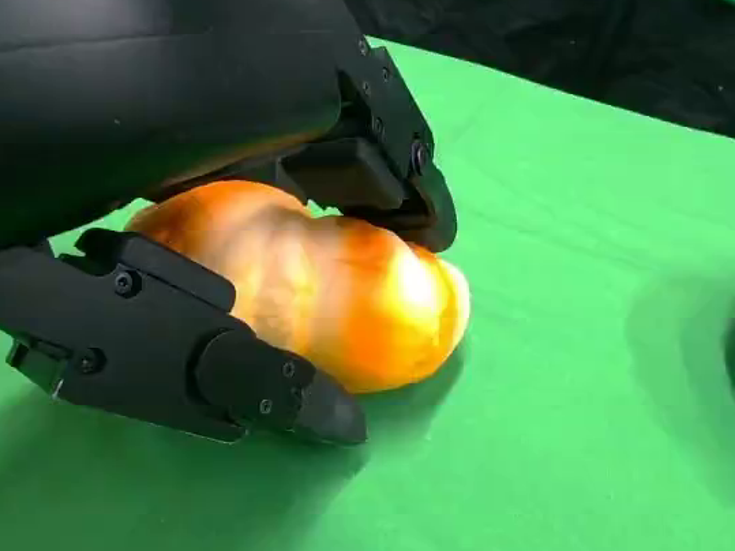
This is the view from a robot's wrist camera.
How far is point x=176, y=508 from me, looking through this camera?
12.5 cm.
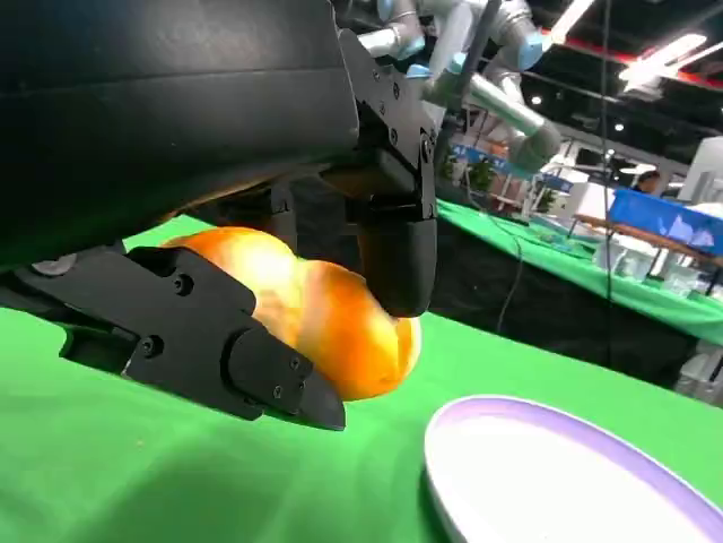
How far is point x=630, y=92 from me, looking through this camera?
553.5 cm.
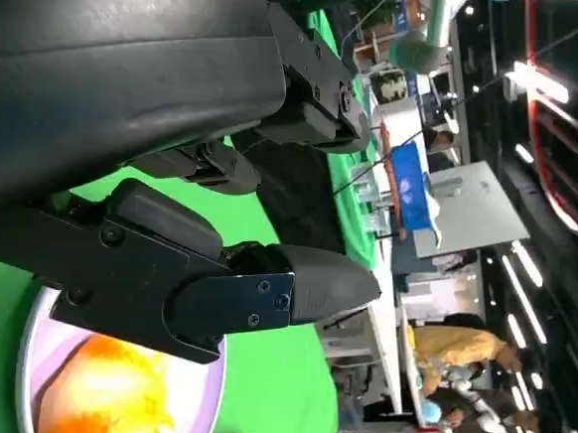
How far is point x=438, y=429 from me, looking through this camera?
250.9 cm.
